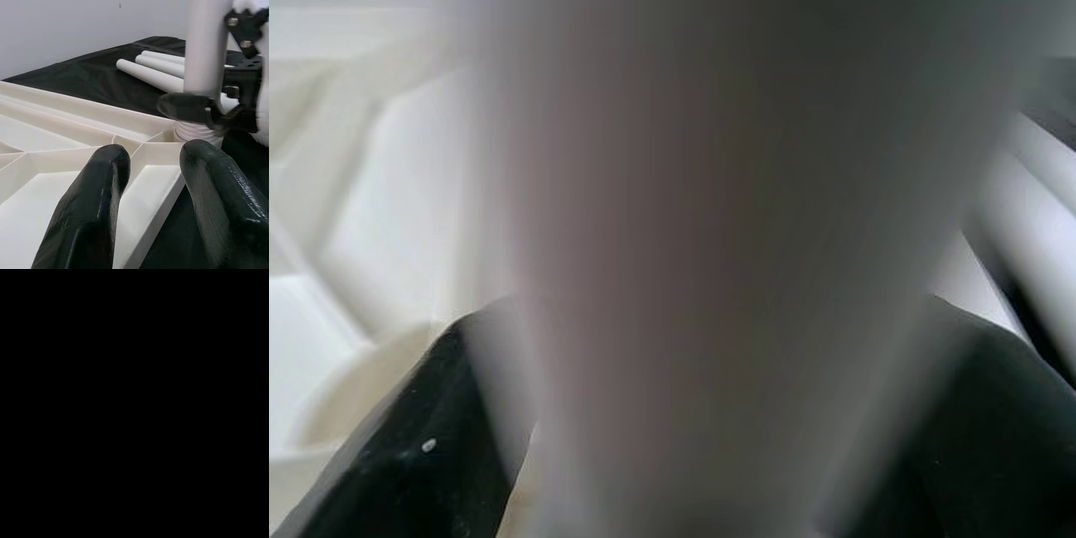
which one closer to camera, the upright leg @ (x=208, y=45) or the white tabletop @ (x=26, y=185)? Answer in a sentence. Depth-wise, of the upright leg @ (x=208, y=45) and the white tabletop @ (x=26, y=185), the nearer is the upright leg.
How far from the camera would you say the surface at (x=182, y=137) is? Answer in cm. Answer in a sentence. From the viewpoint of this photo, the surface at (x=182, y=137) is 22.2 cm away.
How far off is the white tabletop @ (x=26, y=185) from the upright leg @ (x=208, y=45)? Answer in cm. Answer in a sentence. The upright leg @ (x=208, y=45) and the white tabletop @ (x=26, y=185) are 20.7 cm apart.
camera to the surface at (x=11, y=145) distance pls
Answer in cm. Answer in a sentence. The z-distance from the camera to the surface at (x=11, y=145) is 26.2 cm.
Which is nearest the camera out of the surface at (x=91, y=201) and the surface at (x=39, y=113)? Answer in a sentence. Between the surface at (x=91, y=201) and the surface at (x=39, y=113), the one that comes first in depth is the surface at (x=91, y=201).
